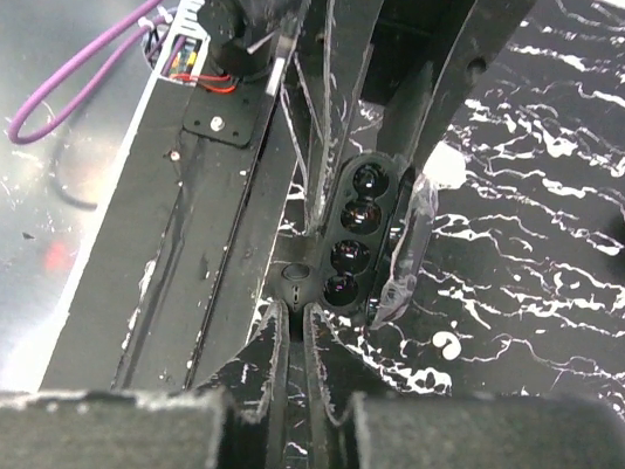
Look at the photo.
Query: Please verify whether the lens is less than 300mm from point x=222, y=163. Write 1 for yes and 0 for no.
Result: 0
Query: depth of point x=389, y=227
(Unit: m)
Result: 0.181m
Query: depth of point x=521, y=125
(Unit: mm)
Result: 543mm
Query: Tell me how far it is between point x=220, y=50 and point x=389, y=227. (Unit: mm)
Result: 341mm
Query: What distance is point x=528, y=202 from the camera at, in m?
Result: 0.515m
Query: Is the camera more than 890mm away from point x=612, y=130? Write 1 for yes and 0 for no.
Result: 0
